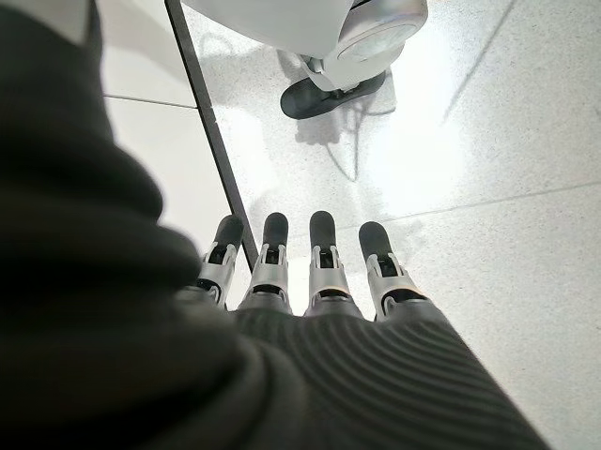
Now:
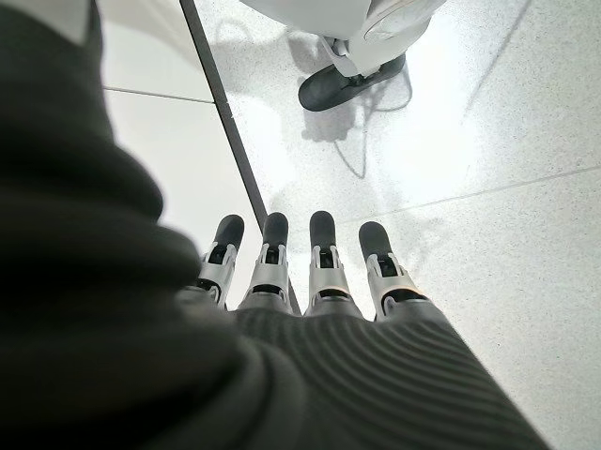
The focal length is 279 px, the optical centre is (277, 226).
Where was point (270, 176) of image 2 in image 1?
[253, 183]
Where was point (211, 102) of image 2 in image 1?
[195, 108]
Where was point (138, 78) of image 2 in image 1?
[118, 81]
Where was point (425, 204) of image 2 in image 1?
[402, 217]
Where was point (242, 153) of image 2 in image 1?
[225, 158]
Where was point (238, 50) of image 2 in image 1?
[223, 57]
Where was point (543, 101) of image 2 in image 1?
[514, 124]
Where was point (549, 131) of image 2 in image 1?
[520, 153]
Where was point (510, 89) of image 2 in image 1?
[484, 111]
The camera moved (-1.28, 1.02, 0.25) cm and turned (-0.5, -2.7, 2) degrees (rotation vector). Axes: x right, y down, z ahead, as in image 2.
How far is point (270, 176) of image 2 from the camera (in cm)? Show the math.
In image 1: (253, 183)
Lens distortion: small
With the camera's turn undone = (253, 183) rotated by (0.5, 2.7, -2) degrees = (265, 181)
Disparity in x = 265 - 270 = -5 px, too small to triangulate
Depth: about 58.6 cm
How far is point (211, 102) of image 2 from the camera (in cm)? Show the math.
In image 1: (195, 108)
Lens distortion: small
With the camera's turn undone = (195, 108) rotated by (0.5, 2.7, -2) degrees = (205, 109)
Disparity in y = 109 - 102 = 7 px, too small to triangulate
Depth: about 51.3 cm
